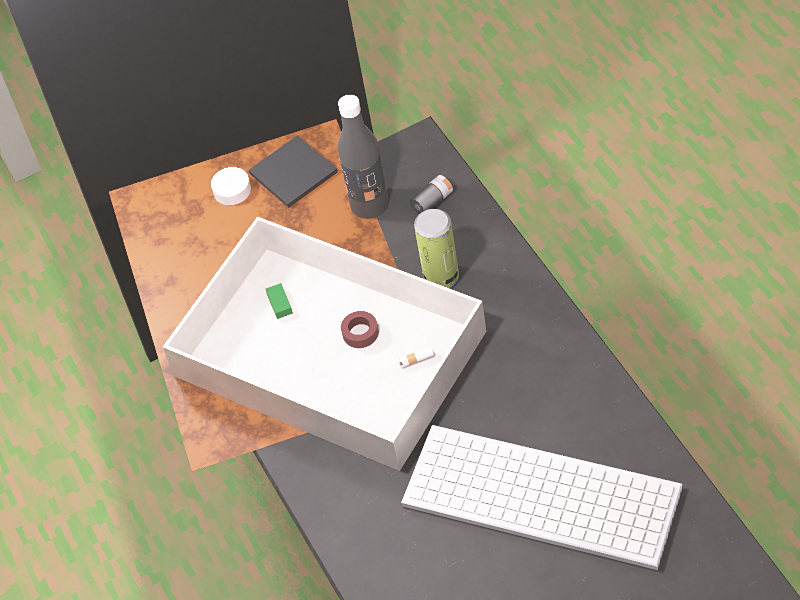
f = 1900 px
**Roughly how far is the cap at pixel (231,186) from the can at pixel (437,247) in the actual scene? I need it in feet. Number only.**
1.3

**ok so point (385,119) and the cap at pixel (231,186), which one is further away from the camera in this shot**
point (385,119)

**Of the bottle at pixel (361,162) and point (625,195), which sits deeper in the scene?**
point (625,195)

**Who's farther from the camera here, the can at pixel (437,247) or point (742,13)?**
point (742,13)

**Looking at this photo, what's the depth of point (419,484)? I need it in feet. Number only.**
8.5

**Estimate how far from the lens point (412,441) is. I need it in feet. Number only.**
8.7

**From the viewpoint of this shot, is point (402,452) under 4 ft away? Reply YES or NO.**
NO.

